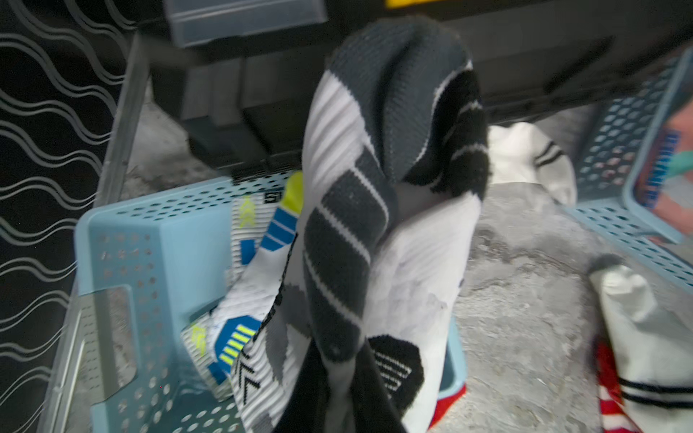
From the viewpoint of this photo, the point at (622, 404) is 26.6 centimeters away.
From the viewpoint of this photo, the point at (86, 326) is 19.3 centimeters away.
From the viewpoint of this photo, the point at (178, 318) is 27.1 centimeters away.
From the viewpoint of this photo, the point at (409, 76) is 7.6 centimeters away.
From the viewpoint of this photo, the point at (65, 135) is 28.6 centimeters away.
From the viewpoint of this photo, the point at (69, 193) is 29.8 centimeters away.
